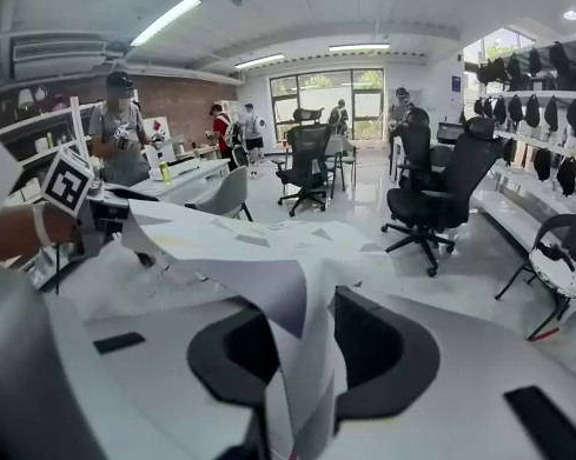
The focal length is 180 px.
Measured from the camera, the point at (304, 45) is 261.3 cm away.
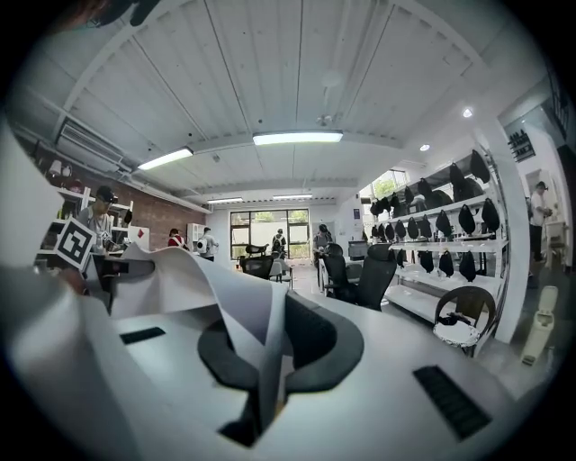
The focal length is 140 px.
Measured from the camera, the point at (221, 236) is 500.3 cm away.
